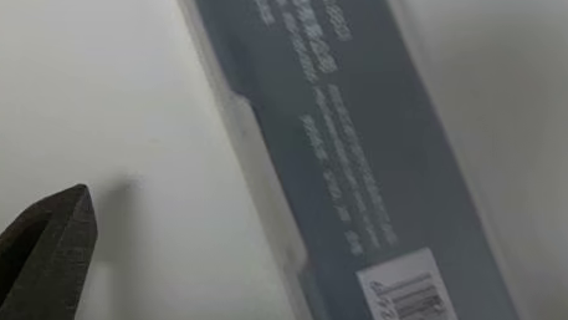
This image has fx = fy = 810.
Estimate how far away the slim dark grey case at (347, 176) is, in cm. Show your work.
Real span ≈ 3.7 cm
Edges: (257, 212), (449, 138)
Span in pixels = √((449 − 257)² + (212 − 138)²) = 206 px
Distance from the camera = focal length × real span ÷ span in pixels = 810 × 3.7 ÷ 206 = 14.5 cm
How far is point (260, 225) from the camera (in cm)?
15.4
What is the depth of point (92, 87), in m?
0.154
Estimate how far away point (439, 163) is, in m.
0.144
